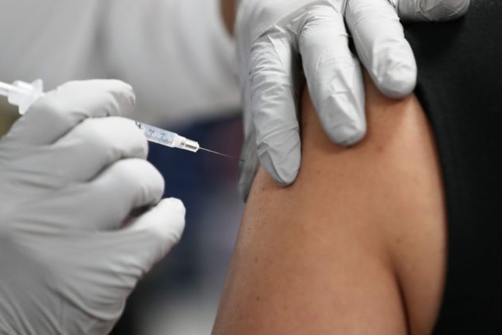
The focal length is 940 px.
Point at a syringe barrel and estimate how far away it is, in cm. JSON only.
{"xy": [167, 137], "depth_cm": 45.3}
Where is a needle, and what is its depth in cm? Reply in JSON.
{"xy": [222, 155], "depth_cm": 47.6}
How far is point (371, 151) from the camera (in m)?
0.405
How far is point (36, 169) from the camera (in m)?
0.420
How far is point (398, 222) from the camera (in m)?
0.393
